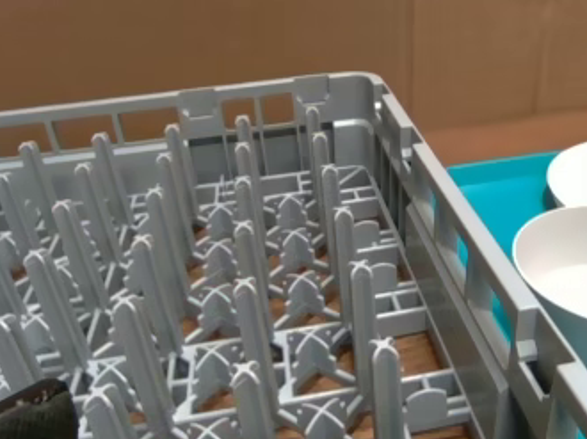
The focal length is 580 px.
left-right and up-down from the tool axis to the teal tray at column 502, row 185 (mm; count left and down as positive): -128, 133
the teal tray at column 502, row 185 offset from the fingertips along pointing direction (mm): 393
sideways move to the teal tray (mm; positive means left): -128
